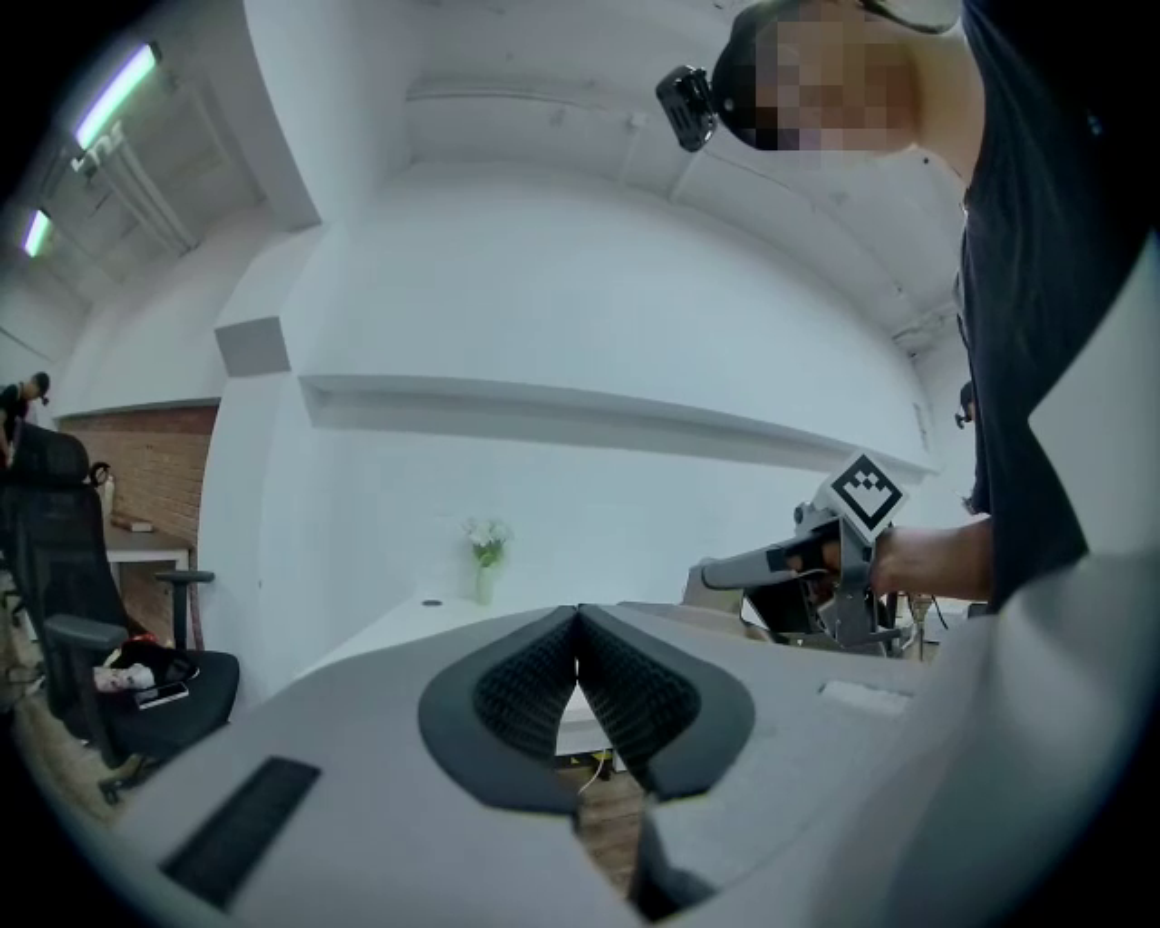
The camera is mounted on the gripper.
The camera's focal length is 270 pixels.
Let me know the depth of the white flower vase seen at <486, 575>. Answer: 32.9 in.
